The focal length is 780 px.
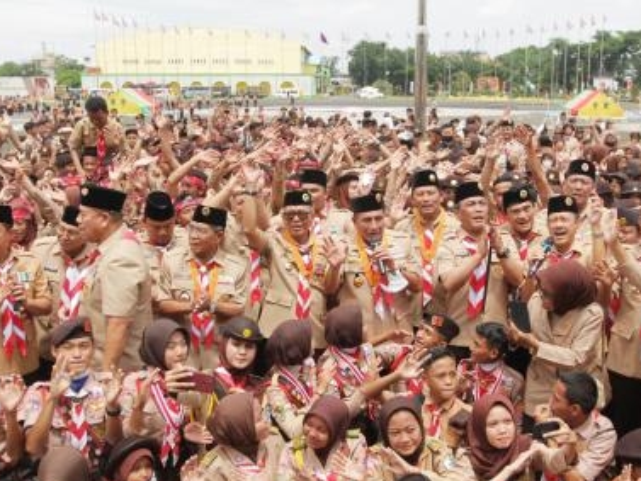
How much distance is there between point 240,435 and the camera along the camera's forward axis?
368 cm

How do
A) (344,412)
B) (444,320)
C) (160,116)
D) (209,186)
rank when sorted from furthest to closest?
(160,116)
(209,186)
(444,320)
(344,412)

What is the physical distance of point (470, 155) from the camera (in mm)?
11233

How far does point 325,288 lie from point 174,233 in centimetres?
125

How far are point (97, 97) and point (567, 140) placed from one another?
27.2ft

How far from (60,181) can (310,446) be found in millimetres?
5838

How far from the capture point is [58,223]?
20.2 feet

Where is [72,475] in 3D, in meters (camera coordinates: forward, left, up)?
(3.51, 1.09, -1.04)

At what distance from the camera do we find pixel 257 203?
593cm

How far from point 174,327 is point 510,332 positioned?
6.77 feet

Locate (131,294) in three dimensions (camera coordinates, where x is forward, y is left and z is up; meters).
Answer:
(4.72, 1.12, -0.32)

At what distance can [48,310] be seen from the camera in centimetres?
532

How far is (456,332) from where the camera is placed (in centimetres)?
556

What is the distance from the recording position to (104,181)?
29.7ft

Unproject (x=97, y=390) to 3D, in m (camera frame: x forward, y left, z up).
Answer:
(4.39, 1.23, -0.83)

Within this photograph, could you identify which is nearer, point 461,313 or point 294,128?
point 461,313

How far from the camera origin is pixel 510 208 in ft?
19.4

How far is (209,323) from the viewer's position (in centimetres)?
533

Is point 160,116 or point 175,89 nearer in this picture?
point 160,116

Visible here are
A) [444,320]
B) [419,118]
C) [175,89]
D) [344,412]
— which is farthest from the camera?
[175,89]

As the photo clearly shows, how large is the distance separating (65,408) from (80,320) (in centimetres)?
51

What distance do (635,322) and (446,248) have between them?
1432 mm

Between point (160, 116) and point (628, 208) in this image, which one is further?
point (160, 116)
